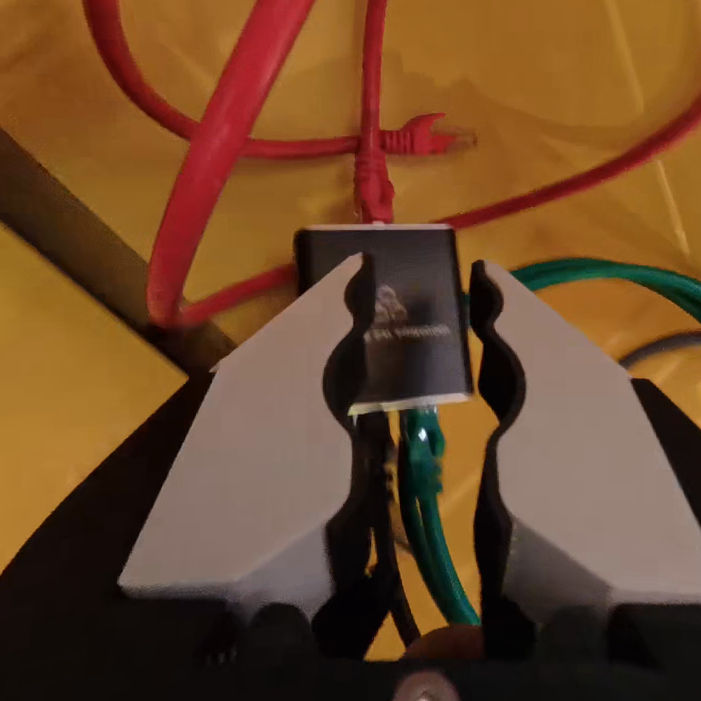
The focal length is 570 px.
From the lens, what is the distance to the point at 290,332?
10.6 centimetres

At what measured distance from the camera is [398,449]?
17.5cm

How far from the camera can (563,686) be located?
51 mm

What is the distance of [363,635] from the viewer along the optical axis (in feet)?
0.712

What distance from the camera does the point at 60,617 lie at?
66 millimetres

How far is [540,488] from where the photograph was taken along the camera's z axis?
73 mm

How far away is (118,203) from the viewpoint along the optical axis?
18.5 cm

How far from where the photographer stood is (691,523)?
66 mm
